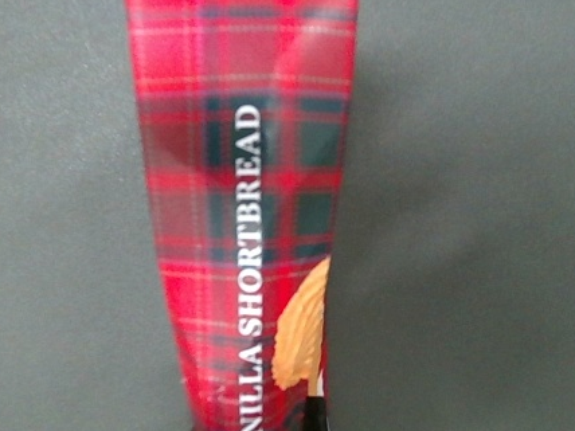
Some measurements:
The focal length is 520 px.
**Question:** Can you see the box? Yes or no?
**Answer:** Yes

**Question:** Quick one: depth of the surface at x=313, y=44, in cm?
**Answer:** Roughly 8.8 centimetres.

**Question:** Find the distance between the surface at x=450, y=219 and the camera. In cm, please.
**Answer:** Estimated at 20.0 centimetres.

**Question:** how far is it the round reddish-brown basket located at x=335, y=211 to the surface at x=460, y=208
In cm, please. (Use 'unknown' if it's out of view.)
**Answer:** unknown

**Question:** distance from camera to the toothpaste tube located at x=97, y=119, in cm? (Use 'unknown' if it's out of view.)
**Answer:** unknown

